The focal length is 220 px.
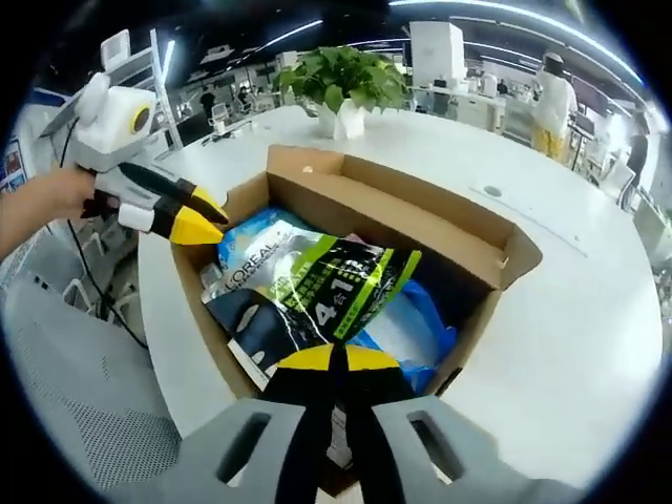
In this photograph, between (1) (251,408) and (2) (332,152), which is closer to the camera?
(1) (251,408)

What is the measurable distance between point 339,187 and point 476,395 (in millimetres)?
287

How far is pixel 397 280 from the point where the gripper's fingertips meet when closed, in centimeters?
4.6

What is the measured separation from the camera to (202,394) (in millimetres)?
156

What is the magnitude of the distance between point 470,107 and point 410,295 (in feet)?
10.361

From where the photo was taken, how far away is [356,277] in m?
0.147

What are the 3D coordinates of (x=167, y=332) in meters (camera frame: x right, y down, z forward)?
(-0.219, 0.108, 0.209)

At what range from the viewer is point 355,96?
45.4 cm

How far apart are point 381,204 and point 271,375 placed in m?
0.226

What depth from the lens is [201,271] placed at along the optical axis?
0.786ft

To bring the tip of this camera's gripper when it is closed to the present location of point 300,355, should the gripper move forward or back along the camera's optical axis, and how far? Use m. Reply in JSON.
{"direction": "back", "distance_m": 0.031}

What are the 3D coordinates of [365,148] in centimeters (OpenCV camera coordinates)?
(7.5, -26.1, 53.2)

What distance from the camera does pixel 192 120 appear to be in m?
1.795

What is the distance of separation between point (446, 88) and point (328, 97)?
4.095 meters

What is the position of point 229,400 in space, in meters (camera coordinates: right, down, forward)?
(-0.101, 0.144, 0.154)

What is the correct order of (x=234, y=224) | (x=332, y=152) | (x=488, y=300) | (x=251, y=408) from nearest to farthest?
(x=251, y=408) → (x=488, y=300) → (x=234, y=224) → (x=332, y=152)

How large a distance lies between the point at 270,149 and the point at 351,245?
19.2 cm

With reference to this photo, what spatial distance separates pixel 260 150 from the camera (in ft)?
2.080

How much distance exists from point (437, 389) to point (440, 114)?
4.646 meters

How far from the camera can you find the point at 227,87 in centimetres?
443.5

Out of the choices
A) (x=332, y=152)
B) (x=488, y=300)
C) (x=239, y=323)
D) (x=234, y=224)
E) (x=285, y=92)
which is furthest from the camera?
(x=285, y=92)

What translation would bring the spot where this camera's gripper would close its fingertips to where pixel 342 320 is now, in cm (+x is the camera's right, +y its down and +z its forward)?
(-0.8, -1.1, 0.4)

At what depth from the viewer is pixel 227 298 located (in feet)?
0.530

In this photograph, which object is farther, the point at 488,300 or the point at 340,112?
the point at 340,112

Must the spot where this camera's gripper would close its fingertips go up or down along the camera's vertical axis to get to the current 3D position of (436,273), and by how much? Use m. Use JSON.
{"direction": "up", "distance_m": 0.037}

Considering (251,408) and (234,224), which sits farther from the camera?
(234,224)

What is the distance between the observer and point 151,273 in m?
0.290
